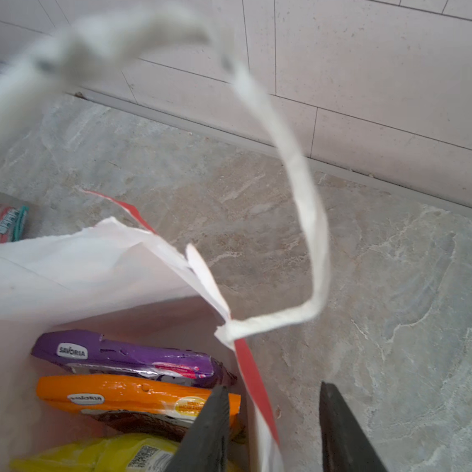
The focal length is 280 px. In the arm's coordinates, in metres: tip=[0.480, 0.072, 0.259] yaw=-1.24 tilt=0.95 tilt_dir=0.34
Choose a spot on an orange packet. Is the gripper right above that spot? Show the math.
Orange packet: pixel (139, 405)
Spot straight below the gripper: (274, 399)
Gap right in the picture ≈ -0.092 m
Gap up in the picture ≈ -0.002 m
Picture right, in the arm's axes = (cos(yaw), sin(yaw)) = (cos(-1.24), sin(-1.24)) = (0.325, -0.946)
Picture up, in the arm's axes = (-sin(yaw), cos(yaw)) = (0.946, 0.325)
Move = gap right * picture right + gap up * picture up = -0.092 * (0.325, -0.946) + (-0.002) * (0.946, 0.325) = (-0.032, 0.086) m
Target = tip + move = (0.480, 0.072) + (-0.032, 0.086) = (0.448, 0.158) m
Distance to move = sqrt((-0.032)^2 + 0.086^2) = 0.092 m
Lined up (within 0.02 m)? 0.092 >= 0.02, so no
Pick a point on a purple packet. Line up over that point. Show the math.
Purple packet: pixel (78, 350)
Spot straight below the gripper: (274, 399)
Gap right in the picture ≈ -0.143 m
Gap up in the picture ≈ 0.031 m
Picture right, in the arm's axes = (cos(yaw), sin(yaw)) = (cos(-1.24), sin(-1.24)) = (0.325, -0.946)
Picture up, in the arm's axes = (-sin(yaw), cos(yaw)) = (0.946, 0.325)
Move = gap right * picture right + gap up * picture up = -0.143 * (0.325, -0.946) + 0.031 * (0.946, 0.325) = (-0.017, 0.145) m
Target = tip + move = (0.480, 0.072) + (-0.017, 0.145) = (0.463, 0.217) m
Distance to move = sqrt((-0.017)^2 + 0.145^2) = 0.146 m
Lined up already (within 0.02 m)? 0.146 >= 0.02, so no
